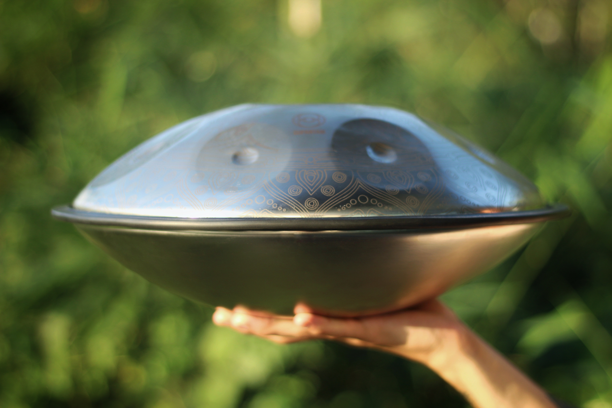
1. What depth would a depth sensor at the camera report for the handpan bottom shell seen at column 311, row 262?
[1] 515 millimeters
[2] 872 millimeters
1
